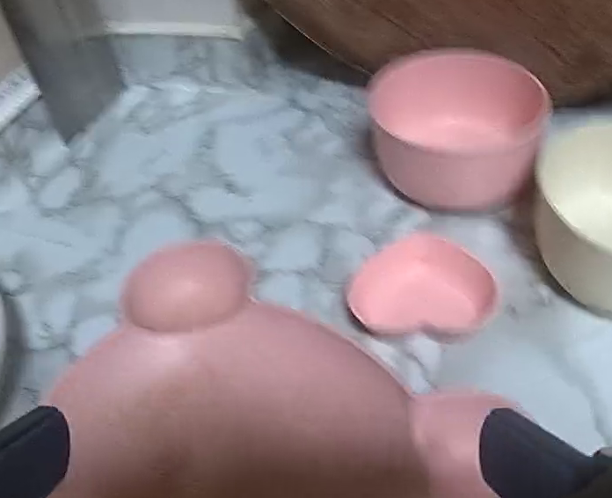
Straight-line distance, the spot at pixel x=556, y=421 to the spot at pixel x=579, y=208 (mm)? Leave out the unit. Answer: 138
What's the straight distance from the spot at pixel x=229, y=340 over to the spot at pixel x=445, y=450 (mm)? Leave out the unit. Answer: 125
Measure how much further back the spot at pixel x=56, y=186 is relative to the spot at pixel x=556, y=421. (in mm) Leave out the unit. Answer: 193
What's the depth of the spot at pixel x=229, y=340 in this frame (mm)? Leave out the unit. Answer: 333
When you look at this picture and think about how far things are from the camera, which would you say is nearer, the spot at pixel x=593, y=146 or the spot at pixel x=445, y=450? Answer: spot at pixel x=445, y=450
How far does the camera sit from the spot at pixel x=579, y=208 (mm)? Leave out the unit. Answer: 366
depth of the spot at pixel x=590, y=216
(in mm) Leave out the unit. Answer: 367
